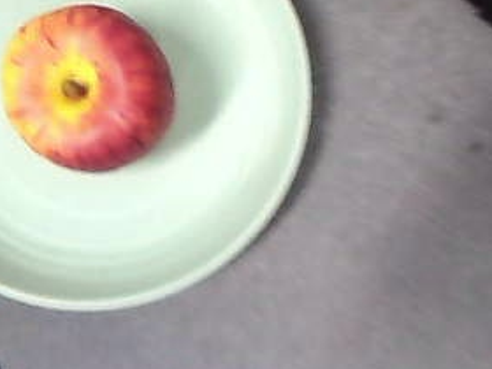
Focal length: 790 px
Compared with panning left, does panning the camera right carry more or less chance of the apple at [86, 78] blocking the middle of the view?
less
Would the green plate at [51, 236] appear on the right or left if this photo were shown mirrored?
right
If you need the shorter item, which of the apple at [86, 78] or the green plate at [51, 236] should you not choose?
the green plate
